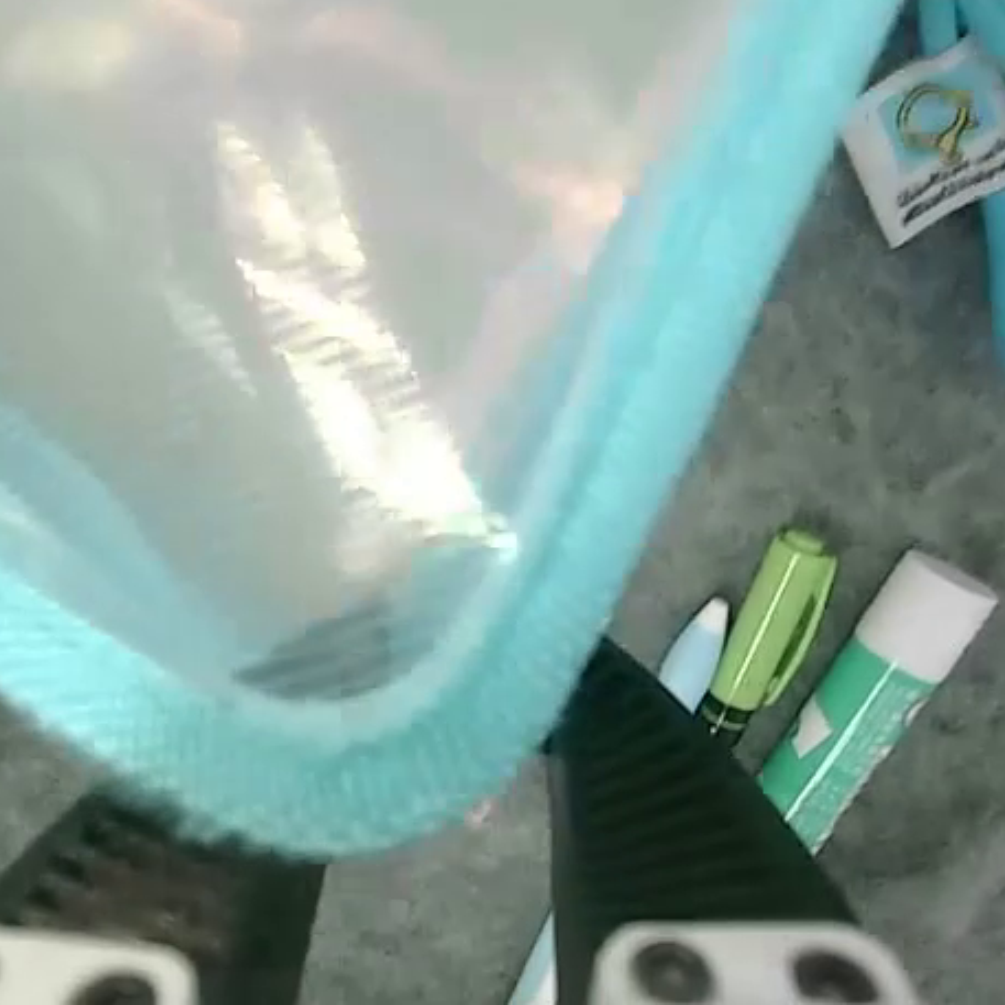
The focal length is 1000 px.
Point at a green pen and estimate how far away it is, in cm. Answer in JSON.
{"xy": [772, 627], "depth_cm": 21.5}
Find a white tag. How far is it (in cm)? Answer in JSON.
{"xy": [937, 144], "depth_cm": 18.8}
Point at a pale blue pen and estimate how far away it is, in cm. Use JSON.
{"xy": [691, 654], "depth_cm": 21.9}
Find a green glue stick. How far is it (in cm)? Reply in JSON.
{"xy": [876, 698], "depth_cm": 21.4}
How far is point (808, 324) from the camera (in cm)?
20.0
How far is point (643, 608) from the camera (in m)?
0.222
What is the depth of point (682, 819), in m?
0.091
